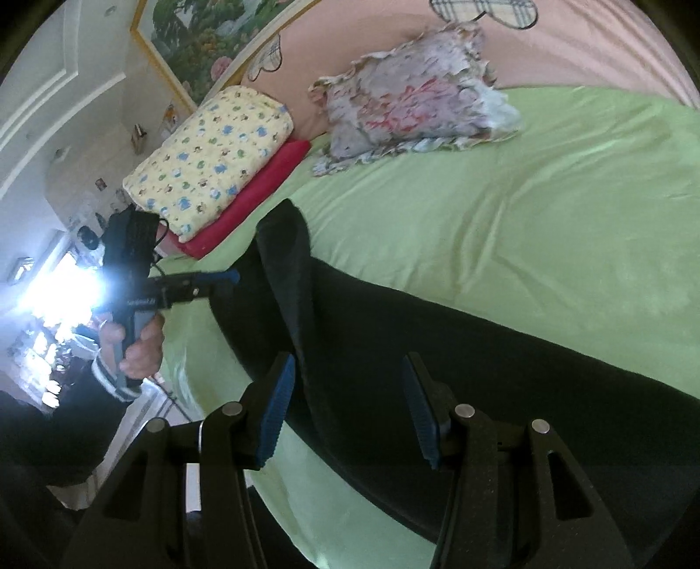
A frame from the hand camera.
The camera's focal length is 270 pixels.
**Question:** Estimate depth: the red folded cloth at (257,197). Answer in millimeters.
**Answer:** around 668mm

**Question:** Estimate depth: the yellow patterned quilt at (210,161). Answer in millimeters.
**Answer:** around 619mm

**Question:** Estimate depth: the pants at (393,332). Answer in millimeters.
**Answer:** around 207mm

